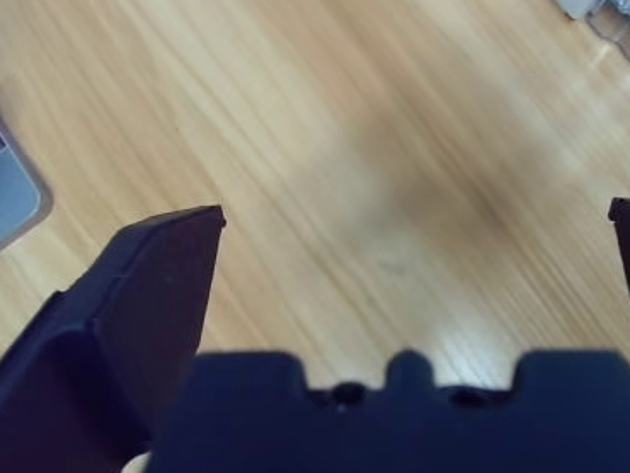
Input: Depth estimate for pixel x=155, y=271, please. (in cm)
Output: Depth: 9.7 cm.
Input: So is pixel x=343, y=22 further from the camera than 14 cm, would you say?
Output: yes
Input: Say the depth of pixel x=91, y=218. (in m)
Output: Close to 0.277 m.
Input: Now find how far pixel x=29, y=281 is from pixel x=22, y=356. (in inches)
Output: Best guess: 9.0 in.
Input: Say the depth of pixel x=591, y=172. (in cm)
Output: Estimated at 23.5 cm.
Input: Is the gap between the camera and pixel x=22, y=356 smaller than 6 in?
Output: yes
